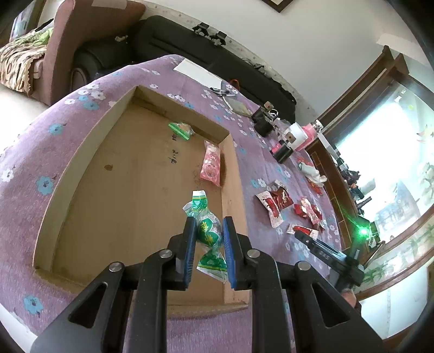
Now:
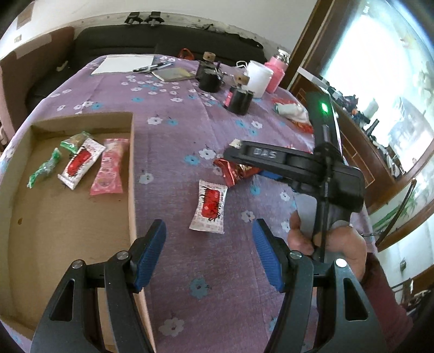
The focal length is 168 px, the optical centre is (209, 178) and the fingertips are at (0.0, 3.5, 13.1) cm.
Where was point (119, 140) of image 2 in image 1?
[215, 147]
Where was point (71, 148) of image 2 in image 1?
[183, 133]
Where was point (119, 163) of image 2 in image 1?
[219, 165]
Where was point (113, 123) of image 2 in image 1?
[211, 130]
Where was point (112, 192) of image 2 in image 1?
[214, 183]
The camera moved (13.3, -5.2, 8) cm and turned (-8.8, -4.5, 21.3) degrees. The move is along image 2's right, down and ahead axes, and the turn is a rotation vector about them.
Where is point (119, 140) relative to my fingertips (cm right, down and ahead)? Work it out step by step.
Same point in image 1: (215, 147)
Lens distortion: too large to triangulate
Depth by eye ≈ 20.9 cm
Right of the camera ≈ -12.7 cm
Down from the camera ≈ -5.4 cm
From the fingertips = (right, down, depth) - fingertips = (-12.7, -5.4, 20.9) - (0.0, 3.5, 13.1) = (-12.7, -8.9, 7.8) cm
Between the fingers? no
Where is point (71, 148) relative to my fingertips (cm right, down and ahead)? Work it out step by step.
Same point in image 1: (183, 133)
Lens distortion: too large to triangulate
Depth by eye ≈ 17.0 cm
Right of the camera ≈ -18.9 cm
Down from the camera ≈ -4.1 cm
From the fingertips = (right, down, depth) - fingertips = (-18.9, -4.1, 17.0) - (0.0, 3.5, 13.1) = (-18.9, -7.6, 3.9) cm
Between the fingers? no
